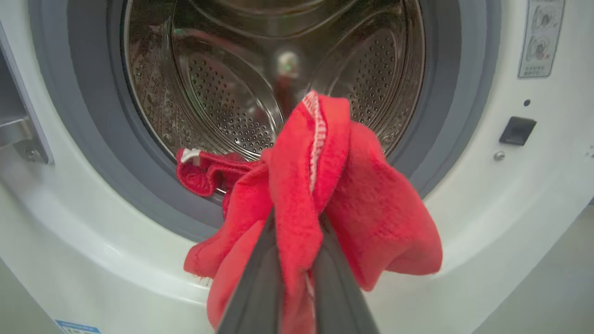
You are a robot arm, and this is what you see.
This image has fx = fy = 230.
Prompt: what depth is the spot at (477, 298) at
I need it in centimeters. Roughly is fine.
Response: I'd estimate 23 cm.

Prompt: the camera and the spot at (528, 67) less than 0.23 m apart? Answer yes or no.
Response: Yes

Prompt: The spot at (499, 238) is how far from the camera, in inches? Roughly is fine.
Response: That's 7 in.

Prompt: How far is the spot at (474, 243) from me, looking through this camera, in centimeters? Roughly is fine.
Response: Depth: 20 cm.

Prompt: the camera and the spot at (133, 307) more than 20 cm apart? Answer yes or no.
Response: Yes

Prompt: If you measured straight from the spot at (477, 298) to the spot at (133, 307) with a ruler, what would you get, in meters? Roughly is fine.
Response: Approximately 0.38 m.

